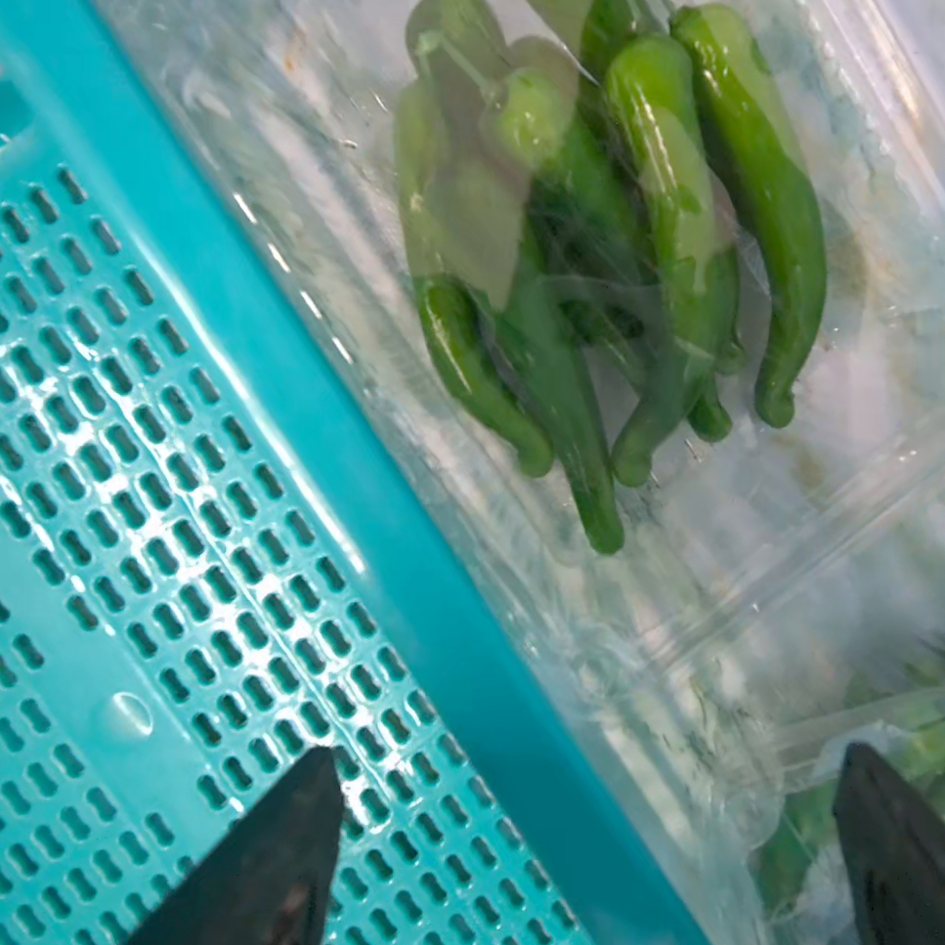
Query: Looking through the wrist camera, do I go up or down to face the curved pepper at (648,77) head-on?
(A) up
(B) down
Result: A
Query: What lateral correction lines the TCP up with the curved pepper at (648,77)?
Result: 0.016 m right.
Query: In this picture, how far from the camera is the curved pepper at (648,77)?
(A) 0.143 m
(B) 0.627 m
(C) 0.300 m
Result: A
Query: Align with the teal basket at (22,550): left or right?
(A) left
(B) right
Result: A
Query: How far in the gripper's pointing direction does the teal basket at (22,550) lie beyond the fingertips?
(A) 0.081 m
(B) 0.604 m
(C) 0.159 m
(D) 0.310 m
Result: A
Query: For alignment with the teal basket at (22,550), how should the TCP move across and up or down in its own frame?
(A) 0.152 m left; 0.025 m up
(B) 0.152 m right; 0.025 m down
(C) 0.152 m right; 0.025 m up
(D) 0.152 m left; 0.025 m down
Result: D
